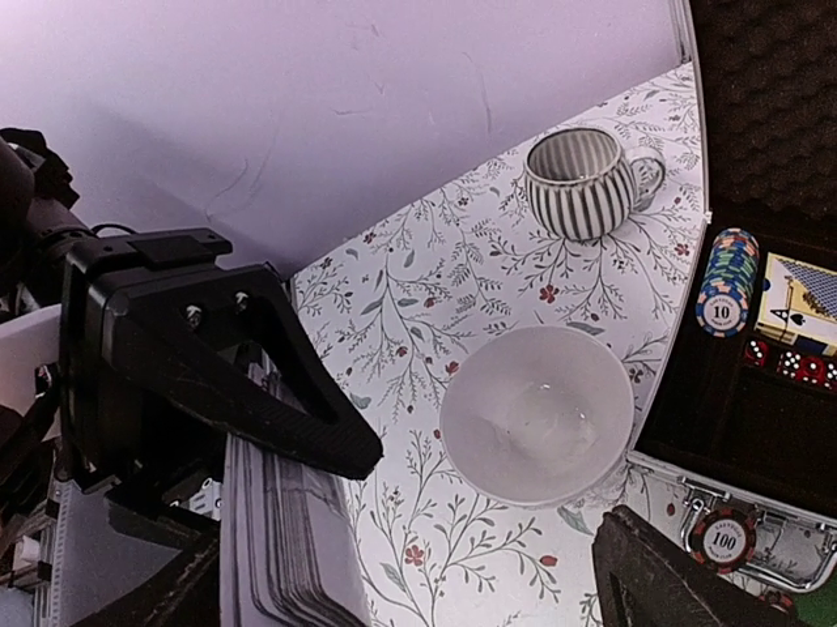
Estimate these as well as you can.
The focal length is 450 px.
**Which side of the photo is the striped mug not on, right or left?**
left

**If the wrist turned the camera away from the striped mug, would it be turning left or right?**
left

